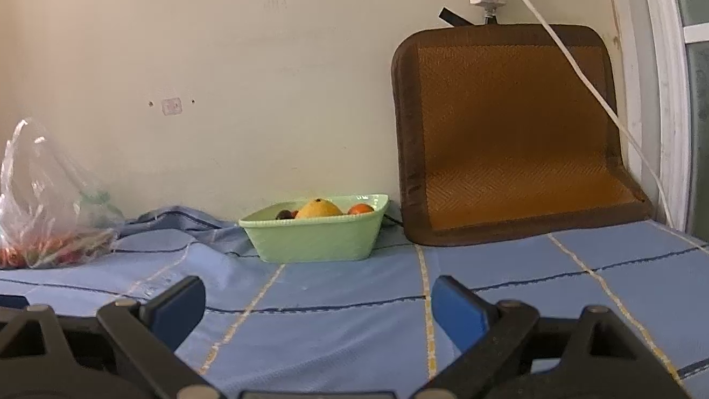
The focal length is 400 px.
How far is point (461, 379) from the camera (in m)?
0.06
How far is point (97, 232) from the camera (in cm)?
56.5
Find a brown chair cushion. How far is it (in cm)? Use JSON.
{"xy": [507, 150], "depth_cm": 53.6}
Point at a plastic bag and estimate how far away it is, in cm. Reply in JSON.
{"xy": [52, 213], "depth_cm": 52.5}
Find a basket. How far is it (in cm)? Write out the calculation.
Location: (342, 238)
Edges: (246, 232), (380, 226)
Apparent size = √((380 − 246)² + (232 − 226)²) = 134 px
Physical size ≈ 15.4 cm
Distance = focal length × physical size ÷ apparent size = 400 × 15.4 ÷ 134 = 46.0 cm
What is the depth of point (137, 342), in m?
0.07
